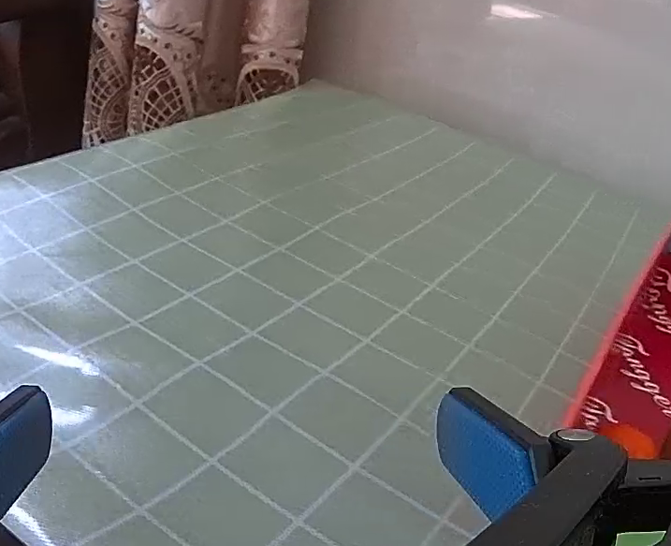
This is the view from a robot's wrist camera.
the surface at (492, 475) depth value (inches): 4.6
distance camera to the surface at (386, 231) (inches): 15.6
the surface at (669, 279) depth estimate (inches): 14.3
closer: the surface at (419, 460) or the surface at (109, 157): surface at (419, 460)
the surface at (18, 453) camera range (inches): 4.4
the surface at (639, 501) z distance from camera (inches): 3.5
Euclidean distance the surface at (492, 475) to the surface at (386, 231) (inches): 11.2
